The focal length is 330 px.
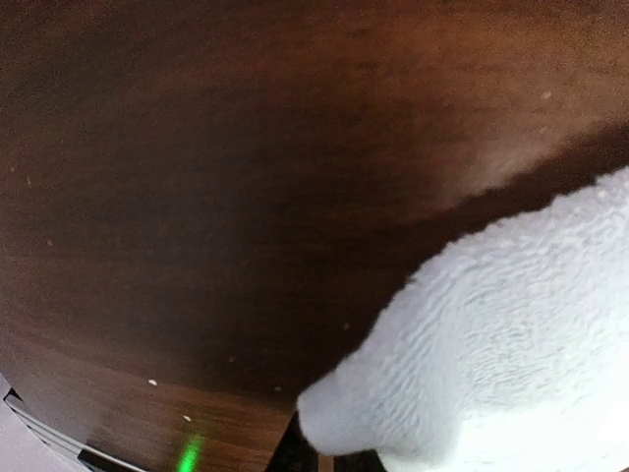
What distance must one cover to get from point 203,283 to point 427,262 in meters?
0.05

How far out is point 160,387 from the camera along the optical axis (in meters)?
0.10

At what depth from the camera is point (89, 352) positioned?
0.338 feet

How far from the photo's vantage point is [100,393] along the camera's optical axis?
0.12 meters

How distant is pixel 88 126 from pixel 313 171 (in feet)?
0.17

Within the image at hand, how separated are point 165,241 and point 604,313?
102 millimetres

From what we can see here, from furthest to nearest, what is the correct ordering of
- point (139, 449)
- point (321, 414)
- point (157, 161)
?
point (139, 449)
point (321, 414)
point (157, 161)

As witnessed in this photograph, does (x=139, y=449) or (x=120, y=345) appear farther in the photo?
(x=139, y=449)

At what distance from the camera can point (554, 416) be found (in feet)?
0.24

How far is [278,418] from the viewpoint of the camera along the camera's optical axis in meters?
0.10

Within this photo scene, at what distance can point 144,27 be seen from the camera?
47mm

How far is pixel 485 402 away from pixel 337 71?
83 millimetres

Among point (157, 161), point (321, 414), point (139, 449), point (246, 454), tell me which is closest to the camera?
point (157, 161)

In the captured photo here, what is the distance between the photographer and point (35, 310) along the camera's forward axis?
9.8 cm

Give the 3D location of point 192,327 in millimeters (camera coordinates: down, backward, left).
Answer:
(22, -83, 35)

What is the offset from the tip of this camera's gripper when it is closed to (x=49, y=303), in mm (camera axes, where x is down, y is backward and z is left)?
(-32, 0, 103)

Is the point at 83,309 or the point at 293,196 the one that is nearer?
the point at 293,196

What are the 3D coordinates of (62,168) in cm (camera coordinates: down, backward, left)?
(-2.0, -6.5, 6.6)

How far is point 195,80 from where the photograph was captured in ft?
0.17

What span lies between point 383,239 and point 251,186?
2.7 centimetres

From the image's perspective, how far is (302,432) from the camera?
0.245 ft

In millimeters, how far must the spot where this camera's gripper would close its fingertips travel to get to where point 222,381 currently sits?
34

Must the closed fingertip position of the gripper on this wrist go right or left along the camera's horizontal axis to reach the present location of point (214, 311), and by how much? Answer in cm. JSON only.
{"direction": "left", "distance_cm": 2.8}

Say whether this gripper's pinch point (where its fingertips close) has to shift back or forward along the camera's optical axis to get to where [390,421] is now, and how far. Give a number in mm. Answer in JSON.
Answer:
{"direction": "back", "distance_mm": 17}

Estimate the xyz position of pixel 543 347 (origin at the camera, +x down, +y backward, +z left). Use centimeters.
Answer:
(2.3, -6.0, -5.0)

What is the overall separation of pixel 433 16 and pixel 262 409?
113 mm

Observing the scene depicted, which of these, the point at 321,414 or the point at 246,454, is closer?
the point at 321,414
